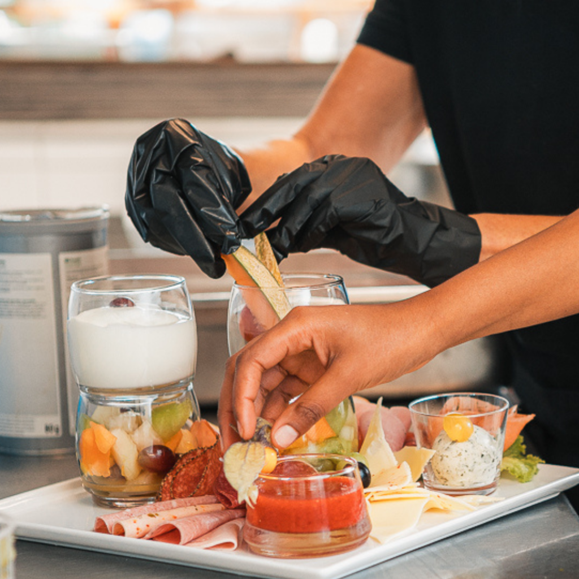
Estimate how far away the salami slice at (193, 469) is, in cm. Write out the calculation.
Edge pixels: (157, 500), (219, 439)
Physical size ≈ 5.6 cm
Size in the image = √((219 - 157)² + (500 - 439)²) = 87 px
Focal length ≈ 1620 px
Distance = focal length × physical size / size in the image = 1620 × 5.6 / 87 = 104.3 cm
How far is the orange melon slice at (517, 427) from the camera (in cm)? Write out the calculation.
Edge pixels: (533, 414), (503, 451)
Physical size ≈ 3.3 cm
Size in the image = √((533 - 503)² + (451 - 414)²) = 48 px
Distance = focal length × physical size / size in the image = 1620 × 3.3 / 48 = 111.4 cm
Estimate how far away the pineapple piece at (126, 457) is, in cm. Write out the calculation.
Edge pixels: (117, 428), (134, 479)
Physical size ≈ 3.6 cm
Size in the image = √((134 - 117)² + (479 - 428)²) = 54 px
Distance = focal length × physical size / size in the image = 1620 × 3.6 / 54 = 108.0 cm
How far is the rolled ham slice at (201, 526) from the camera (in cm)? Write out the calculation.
Edge pixels: (152, 539), (245, 512)
Physical size ≈ 5.9 cm
Size in the image = √((245 - 152)² + (539 - 512)²) = 97 px
Distance = focal length × physical size / size in the image = 1620 × 5.9 / 97 = 98.5 cm
